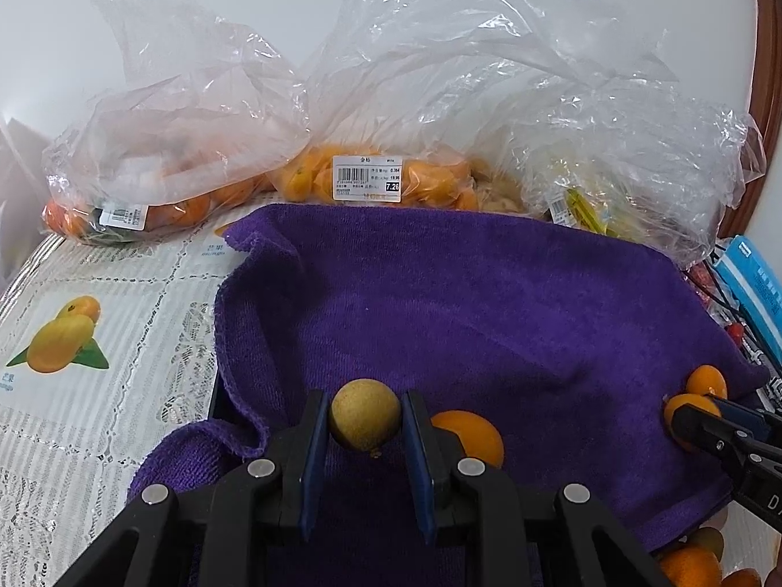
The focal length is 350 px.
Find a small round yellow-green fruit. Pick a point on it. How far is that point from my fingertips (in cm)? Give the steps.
Where the fingertips would meet: pixel (363, 402), depth ≈ 13.1 cm
Small round yellow-green fruit: pixel (365, 414), depth ≈ 10.6 cm
Ahead = object depth - fingertip depth = 10.6 - 13.1 = -2.5 cm
Right of the fingertips ≈ 0.1 cm
Down from the fingertips ≈ -0.3 cm
Distance = √(ahead² + right² + down²) = √((-2.5)² + 0.1² + (-0.3)²) = 2.5 cm
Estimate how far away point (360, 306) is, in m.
0.19
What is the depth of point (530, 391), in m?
0.16
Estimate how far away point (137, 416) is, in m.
0.14
